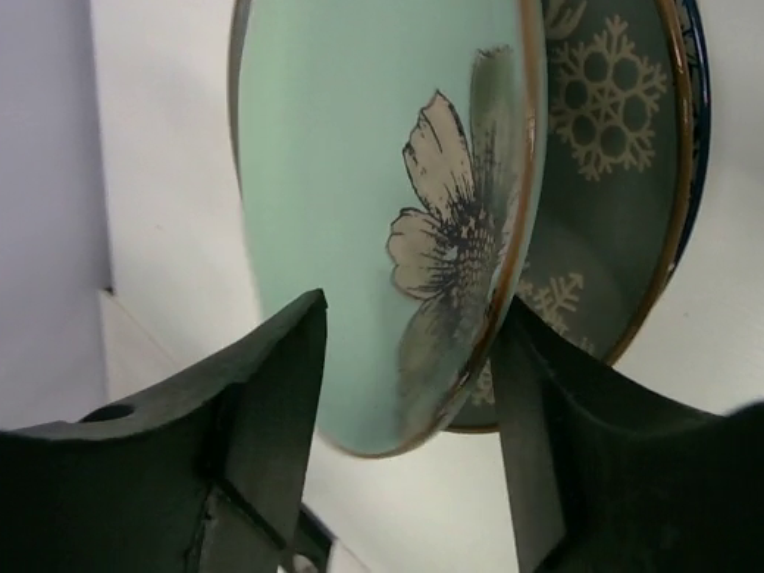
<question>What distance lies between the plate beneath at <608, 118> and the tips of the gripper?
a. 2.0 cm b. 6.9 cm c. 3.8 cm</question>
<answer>b.</answer>
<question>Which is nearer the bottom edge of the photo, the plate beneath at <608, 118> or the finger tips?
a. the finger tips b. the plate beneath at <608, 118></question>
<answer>a.</answer>
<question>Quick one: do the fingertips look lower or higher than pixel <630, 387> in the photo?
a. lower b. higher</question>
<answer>b.</answer>
